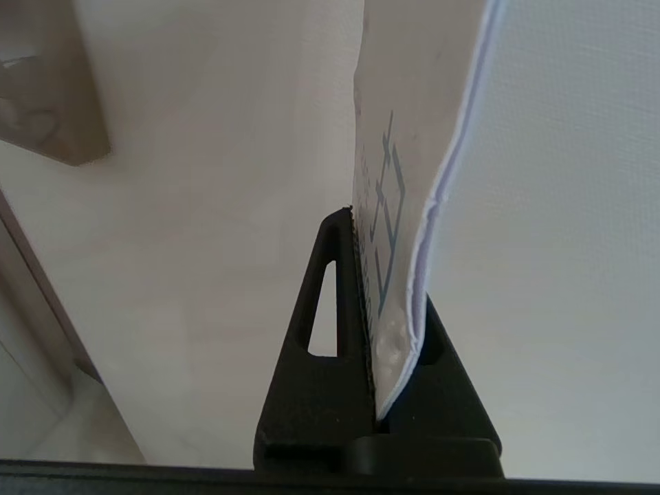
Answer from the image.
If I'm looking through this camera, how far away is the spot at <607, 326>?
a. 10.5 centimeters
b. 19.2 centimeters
b
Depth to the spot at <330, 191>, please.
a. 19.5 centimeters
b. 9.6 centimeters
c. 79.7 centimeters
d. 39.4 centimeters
a
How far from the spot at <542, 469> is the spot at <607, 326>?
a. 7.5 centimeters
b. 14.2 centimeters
b
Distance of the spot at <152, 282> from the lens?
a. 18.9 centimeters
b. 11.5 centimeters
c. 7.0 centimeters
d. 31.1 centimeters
d
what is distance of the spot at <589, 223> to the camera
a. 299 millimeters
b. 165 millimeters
b
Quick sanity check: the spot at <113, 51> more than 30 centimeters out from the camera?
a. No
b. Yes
a
